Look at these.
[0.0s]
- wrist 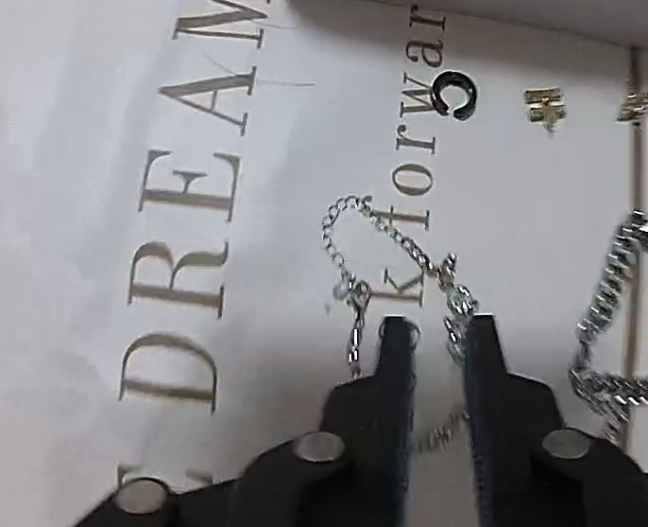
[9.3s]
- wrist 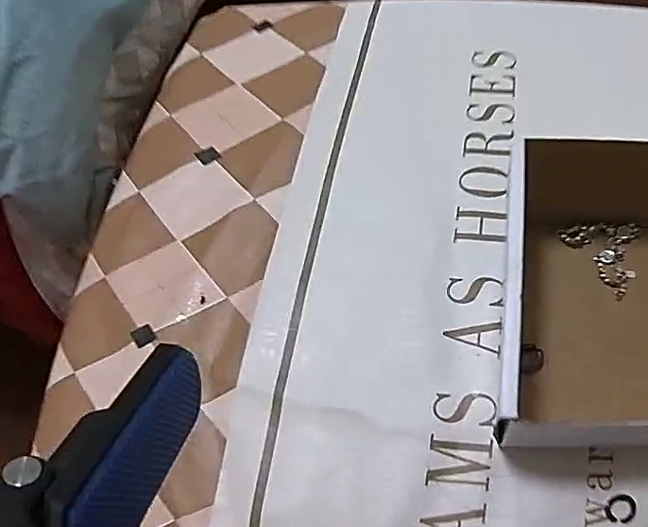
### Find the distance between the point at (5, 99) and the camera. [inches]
12.7 inches

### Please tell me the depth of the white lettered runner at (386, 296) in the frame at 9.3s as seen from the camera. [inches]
11.4 inches

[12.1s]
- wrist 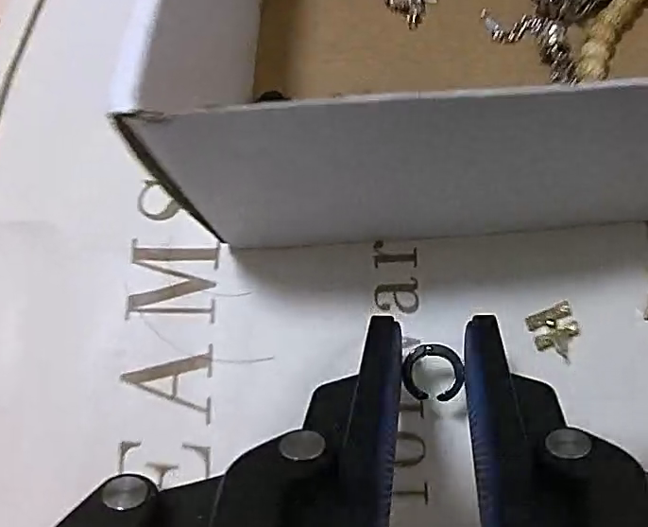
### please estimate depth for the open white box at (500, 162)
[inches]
4.4 inches

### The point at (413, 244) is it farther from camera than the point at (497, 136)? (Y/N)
Y

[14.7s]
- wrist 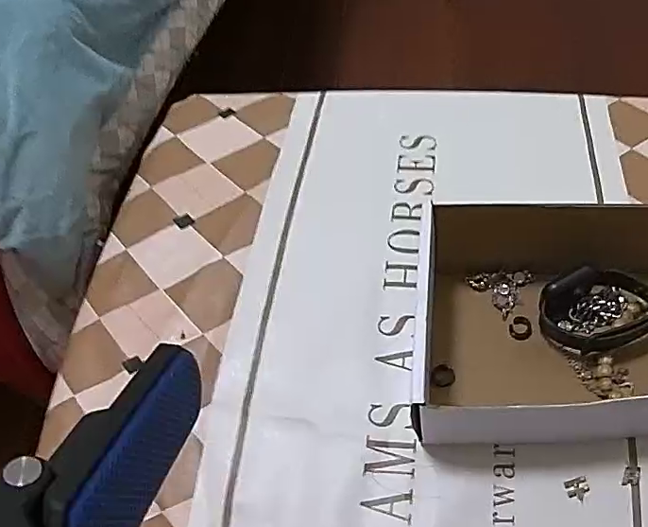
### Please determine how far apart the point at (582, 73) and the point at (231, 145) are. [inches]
37.7 inches

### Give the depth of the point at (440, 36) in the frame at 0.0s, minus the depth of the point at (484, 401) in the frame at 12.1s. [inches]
3.0 inches

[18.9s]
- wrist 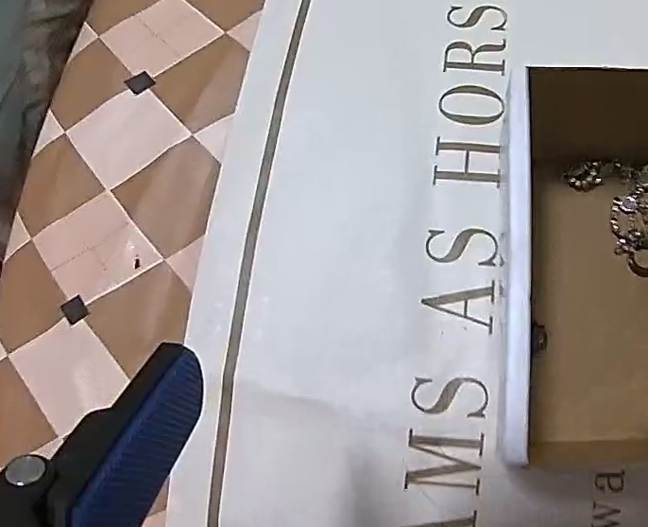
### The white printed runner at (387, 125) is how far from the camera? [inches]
9.8 inches

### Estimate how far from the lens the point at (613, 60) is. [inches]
9.2 inches

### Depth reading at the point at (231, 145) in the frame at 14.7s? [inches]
18.9 inches

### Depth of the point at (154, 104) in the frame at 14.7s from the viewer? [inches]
23.6 inches

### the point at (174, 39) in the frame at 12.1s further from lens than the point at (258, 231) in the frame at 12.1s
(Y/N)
N

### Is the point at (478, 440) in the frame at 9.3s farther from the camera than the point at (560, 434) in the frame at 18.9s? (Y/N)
Y

